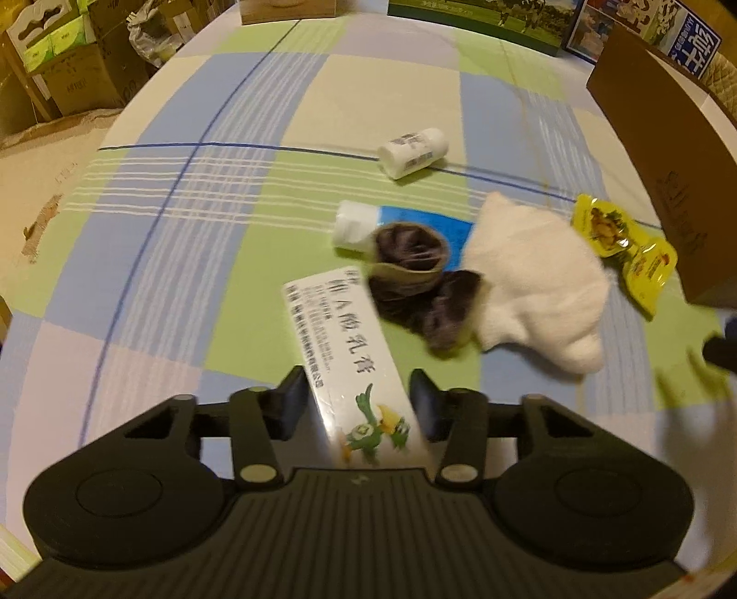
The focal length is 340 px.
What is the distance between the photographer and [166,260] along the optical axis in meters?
0.20

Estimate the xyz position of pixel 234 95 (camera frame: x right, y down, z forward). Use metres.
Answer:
(-0.122, -0.191, 0.276)

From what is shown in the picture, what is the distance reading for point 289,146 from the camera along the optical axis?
24.6 centimetres

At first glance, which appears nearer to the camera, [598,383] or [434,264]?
[434,264]

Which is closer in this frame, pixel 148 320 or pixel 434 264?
pixel 434 264

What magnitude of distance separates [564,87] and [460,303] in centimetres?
39.6

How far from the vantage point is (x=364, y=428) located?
129 mm

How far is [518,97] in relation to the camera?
0.30m

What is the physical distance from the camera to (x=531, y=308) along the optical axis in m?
0.16

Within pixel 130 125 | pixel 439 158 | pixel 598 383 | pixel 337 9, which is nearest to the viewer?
pixel 598 383

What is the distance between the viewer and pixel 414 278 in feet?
0.50

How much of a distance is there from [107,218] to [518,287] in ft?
0.95

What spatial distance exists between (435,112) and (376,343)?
0.765 feet

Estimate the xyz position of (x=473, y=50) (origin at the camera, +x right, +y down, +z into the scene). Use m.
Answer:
(0.145, -0.313, 0.346)

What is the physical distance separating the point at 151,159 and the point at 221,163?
73 millimetres

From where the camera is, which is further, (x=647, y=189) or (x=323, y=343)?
(x=647, y=189)

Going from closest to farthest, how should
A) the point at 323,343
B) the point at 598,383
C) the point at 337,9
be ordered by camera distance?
the point at 323,343 < the point at 598,383 < the point at 337,9

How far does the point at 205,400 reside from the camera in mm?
162

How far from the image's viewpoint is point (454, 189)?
23.5 centimetres

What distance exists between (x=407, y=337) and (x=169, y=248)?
163 mm

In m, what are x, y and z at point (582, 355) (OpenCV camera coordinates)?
(0.113, 0.032, 0.147)

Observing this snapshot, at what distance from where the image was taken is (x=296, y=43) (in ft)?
1.07

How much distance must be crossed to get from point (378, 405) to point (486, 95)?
1.062ft
